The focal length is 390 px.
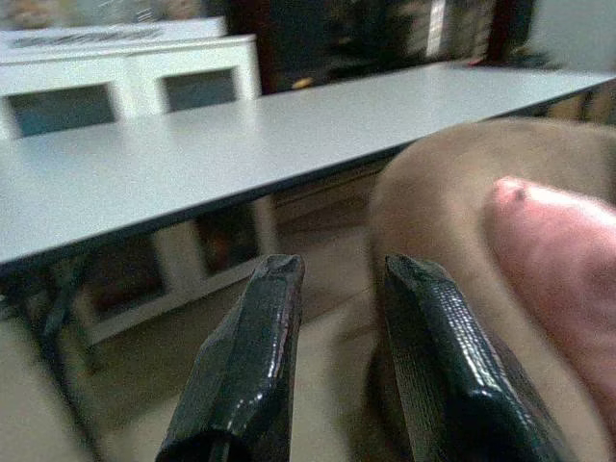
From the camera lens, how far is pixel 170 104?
3.568 ft

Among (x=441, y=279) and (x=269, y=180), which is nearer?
(x=441, y=279)

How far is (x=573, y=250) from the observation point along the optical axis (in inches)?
15.96

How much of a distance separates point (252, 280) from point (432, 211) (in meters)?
0.486

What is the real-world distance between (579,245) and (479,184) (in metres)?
0.200

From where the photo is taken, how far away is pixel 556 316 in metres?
0.415

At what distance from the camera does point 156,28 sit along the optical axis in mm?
1037

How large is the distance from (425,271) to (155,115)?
1133mm

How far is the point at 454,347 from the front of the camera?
0.063 m

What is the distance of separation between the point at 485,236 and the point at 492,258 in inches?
1.37

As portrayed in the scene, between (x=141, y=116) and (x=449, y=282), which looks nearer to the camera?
(x=449, y=282)

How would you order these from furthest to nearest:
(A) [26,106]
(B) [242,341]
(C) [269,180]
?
(A) [26,106]
(C) [269,180]
(B) [242,341]

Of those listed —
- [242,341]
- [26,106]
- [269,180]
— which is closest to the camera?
[242,341]

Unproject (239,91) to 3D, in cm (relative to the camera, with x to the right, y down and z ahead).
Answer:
(-21.9, -41.9, 118.8)

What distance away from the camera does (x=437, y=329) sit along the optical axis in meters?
0.067

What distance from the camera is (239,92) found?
1.188 metres

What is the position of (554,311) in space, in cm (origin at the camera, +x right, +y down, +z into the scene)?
(26.0, 8.7, 41.6)

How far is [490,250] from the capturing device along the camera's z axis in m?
0.494

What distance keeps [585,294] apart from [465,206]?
0.614ft

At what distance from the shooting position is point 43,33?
942 mm

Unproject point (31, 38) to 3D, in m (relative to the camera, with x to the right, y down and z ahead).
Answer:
(-0.669, -0.457, 0.933)

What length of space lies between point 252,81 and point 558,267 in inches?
40.42

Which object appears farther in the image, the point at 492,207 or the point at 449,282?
the point at 492,207
